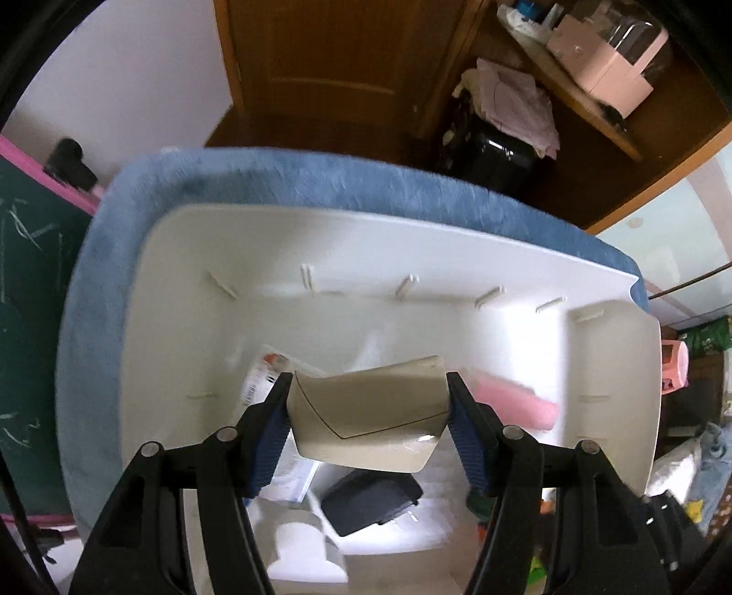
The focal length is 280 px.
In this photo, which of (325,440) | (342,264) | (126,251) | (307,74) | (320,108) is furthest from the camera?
(320,108)

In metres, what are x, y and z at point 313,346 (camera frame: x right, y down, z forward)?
(-0.032, 0.025, 0.168)

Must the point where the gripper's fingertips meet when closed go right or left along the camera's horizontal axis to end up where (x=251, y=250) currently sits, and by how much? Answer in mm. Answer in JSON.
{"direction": "left", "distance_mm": 55}

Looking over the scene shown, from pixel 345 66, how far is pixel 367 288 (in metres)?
1.043

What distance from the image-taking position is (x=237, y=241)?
0.380 ft

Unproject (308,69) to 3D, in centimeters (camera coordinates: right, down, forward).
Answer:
(-22.0, -89.1, 76.9)

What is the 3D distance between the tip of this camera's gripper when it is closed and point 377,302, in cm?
6.1

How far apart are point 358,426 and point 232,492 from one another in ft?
0.152

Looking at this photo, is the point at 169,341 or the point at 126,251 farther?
the point at 126,251

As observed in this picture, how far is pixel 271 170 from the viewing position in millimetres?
193

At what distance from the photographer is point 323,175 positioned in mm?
198

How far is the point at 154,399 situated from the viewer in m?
0.090

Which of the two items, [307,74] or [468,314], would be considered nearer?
[468,314]

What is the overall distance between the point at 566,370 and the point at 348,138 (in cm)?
111.0

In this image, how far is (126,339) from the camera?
0.076 meters

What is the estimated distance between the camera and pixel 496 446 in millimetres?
65

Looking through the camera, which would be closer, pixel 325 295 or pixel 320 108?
pixel 325 295

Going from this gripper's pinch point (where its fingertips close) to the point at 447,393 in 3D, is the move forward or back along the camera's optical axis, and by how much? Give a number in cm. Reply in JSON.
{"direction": "back", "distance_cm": 3.9}

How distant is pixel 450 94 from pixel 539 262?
1.033m

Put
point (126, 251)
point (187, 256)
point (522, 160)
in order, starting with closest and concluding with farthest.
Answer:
point (187, 256)
point (126, 251)
point (522, 160)

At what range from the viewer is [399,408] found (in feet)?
0.287

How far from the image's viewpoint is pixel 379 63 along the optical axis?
729mm

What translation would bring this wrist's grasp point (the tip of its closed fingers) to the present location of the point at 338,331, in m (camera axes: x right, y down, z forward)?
(-0.017, -0.019, 0.041)

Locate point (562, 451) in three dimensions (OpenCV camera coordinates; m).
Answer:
(0.059, 0.044, 0.061)

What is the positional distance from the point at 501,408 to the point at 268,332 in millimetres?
152

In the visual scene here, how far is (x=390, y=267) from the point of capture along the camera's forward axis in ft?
0.467
